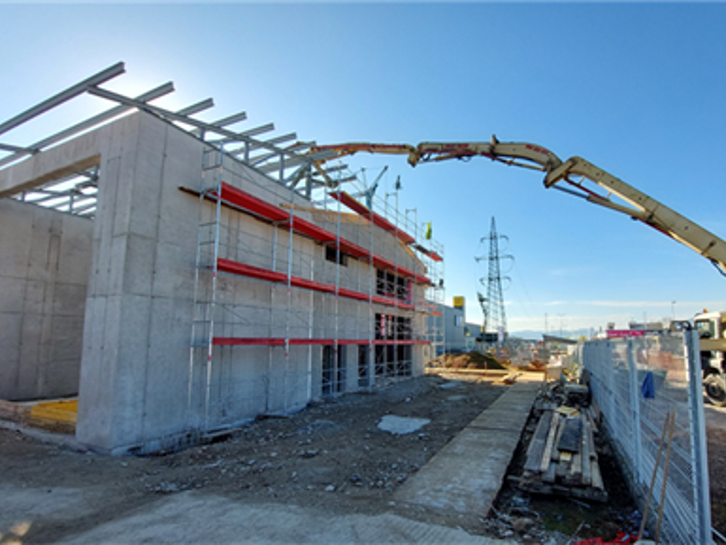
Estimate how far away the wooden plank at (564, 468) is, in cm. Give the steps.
Edges: (565, 452), (561, 481)
True span: about 41.4 cm
Span in the image = sqrt((565 - 561)^2 + (481 - 452)^2) = 29 px
Focal length: about 400 px
Distance from the camera = focal length * true span / span in the image = 400 * 41.4 / 29 = 571.0 cm
